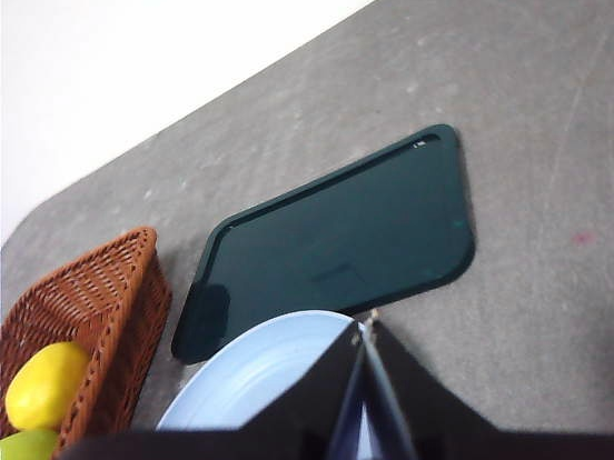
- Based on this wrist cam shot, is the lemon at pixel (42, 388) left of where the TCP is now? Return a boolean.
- True
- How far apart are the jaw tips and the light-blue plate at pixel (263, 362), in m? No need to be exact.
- Something like 0.25 m.
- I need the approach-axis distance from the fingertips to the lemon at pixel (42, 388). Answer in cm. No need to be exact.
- That'd be 21 cm.
